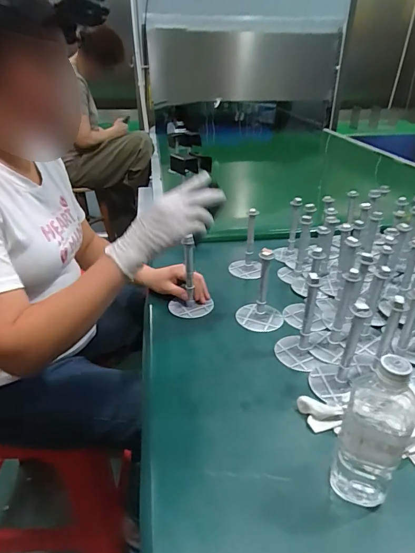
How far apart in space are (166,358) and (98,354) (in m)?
0.290

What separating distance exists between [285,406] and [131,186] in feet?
5.766

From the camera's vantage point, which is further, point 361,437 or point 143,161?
point 143,161

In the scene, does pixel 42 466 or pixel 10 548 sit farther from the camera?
pixel 42 466

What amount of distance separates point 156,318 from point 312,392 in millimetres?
355

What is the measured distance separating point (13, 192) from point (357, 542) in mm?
705

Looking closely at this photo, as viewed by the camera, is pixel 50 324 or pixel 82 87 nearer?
pixel 50 324

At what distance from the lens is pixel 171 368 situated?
67.9 cm

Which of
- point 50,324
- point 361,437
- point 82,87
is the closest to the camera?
point 361,437

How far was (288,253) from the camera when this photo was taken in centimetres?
105.5

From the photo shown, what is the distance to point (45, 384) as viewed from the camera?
2.390 feet

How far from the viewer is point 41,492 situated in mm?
1220

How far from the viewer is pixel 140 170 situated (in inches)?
80.07

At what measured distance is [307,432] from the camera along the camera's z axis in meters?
0.549

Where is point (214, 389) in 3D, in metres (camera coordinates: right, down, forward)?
(0.012, 0.185, 0.625)

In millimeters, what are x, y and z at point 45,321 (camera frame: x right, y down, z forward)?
(-241, 67, 571)

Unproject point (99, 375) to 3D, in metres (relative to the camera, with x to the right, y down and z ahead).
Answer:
(-0.217, 0.199, 0.770)

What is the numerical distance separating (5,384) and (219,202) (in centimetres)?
52.9

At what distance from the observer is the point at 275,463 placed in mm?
507

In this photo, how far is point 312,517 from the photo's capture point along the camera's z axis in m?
0.445

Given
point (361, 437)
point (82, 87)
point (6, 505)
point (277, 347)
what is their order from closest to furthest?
point (361, 437)
point (277, 347)
point (6, 505)
point (82, 87)

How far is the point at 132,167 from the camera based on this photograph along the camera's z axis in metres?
2.032
